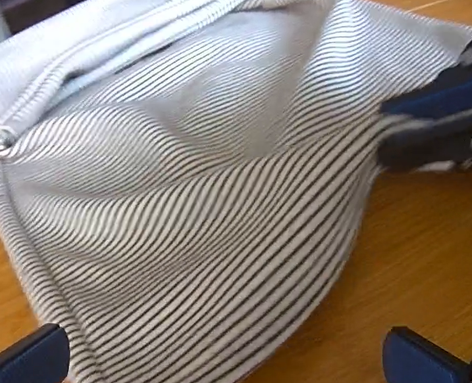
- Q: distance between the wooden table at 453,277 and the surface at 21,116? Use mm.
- 272 mm
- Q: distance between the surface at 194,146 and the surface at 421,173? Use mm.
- 115 mm
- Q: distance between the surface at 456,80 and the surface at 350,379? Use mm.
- 117 mm
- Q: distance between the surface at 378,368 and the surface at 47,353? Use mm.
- 106 mm
